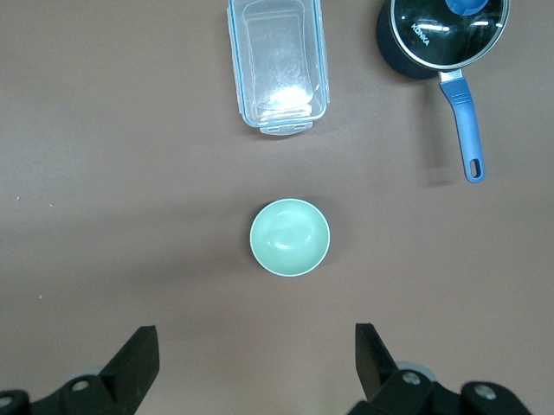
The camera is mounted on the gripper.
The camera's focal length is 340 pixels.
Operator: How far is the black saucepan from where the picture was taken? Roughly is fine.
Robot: ~48 cm.
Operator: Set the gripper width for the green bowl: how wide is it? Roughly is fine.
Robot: ~14 cm.
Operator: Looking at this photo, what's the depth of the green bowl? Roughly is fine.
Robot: ~61 cm.
